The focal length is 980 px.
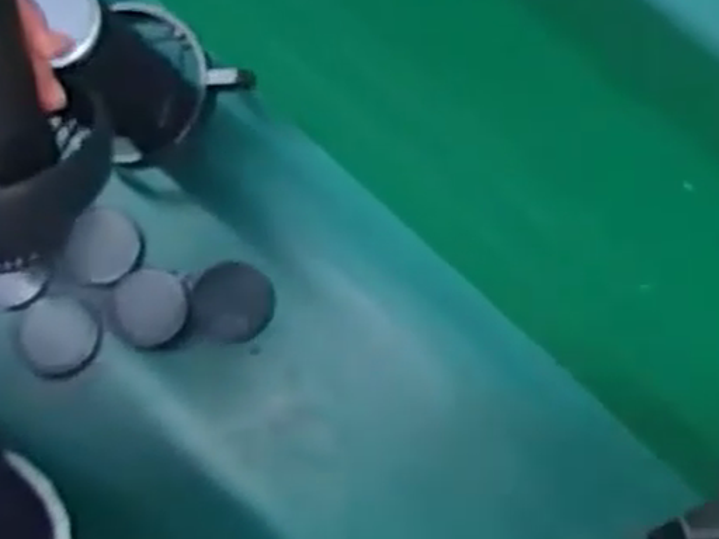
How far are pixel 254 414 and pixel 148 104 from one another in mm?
208

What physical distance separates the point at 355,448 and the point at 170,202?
20.2cm

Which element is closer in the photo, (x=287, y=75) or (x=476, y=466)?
(x=476, y=466)

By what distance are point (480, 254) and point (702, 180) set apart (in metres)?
0.159

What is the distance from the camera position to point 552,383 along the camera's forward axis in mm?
623

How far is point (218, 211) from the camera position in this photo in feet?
2.178

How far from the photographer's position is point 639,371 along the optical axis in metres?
0.616

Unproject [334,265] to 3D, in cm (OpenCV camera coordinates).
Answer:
(-1.6, -0.2, 65.2)

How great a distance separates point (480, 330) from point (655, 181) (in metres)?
0.157

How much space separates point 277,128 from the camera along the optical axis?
2.213ft

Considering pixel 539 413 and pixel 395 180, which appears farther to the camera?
pixel 395 180

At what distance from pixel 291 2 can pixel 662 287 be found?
0.331 metres

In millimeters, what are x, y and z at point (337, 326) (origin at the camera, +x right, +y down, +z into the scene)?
(-14, 37, 645)

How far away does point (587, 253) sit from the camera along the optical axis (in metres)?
0.648

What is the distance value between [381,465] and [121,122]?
0.272m

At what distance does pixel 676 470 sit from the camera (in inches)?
23.14

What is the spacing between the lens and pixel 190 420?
0.627 metres

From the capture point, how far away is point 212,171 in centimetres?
66.6

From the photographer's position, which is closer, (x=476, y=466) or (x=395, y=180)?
(x=476, y=466)

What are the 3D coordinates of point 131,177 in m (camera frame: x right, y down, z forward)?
(-0.148, -0.060, 0.662)

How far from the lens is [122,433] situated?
63.0 cm
